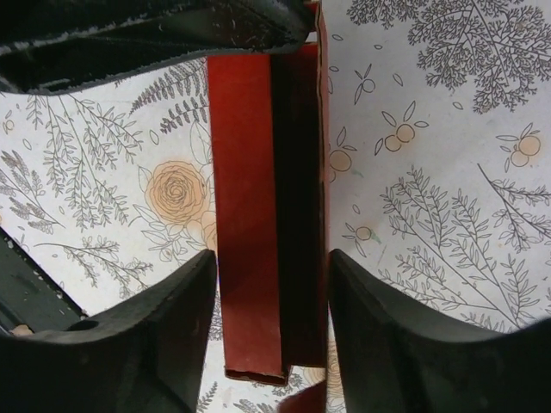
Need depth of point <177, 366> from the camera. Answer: Approx. 3.8 inches.
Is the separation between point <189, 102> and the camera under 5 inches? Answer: No.
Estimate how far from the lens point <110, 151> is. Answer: Approx. 9.0 inches.
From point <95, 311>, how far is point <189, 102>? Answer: Approx. 6.2 inches.
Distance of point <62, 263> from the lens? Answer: Approx. 9.9 inches.
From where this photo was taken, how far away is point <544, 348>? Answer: Approx. 1.4 inches.
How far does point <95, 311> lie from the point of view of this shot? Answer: Approx. 10.0 inches.
